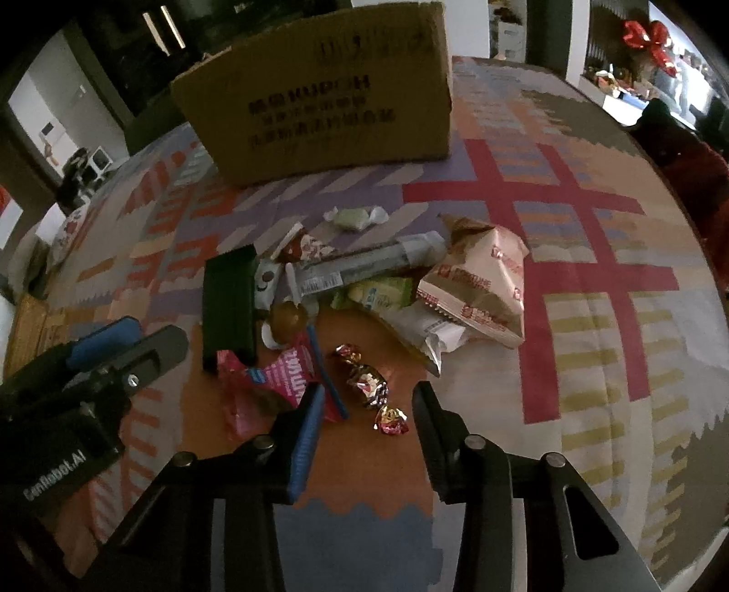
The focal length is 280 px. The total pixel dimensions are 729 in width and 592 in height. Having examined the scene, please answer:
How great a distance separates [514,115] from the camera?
25.6cm

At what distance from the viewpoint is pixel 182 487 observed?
53 millimetres

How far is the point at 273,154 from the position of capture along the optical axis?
22.4cm

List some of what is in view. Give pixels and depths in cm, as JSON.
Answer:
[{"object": "cardboard box", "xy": [319, 91], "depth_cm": 16.5}]

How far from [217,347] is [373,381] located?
0.11 m

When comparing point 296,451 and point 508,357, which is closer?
point 296,451

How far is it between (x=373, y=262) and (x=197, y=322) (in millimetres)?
154

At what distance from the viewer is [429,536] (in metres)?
0.12

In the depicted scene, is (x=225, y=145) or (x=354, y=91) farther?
(x=225, y=145)

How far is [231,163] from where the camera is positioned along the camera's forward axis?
0.23 metres

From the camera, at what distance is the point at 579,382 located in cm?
13.5

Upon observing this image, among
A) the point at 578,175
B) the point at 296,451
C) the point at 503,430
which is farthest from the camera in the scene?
the point at 578,175

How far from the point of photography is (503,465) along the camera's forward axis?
0.202ft

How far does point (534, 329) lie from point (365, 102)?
8.10 inches

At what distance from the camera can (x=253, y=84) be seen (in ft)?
0.50

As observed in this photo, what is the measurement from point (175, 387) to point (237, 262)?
4.53 inches

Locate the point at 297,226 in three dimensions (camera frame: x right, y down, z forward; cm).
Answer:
(-5.4, -6.7, 20.2)

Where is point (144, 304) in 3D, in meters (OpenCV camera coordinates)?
(-0.241, -0.010, 0.231)
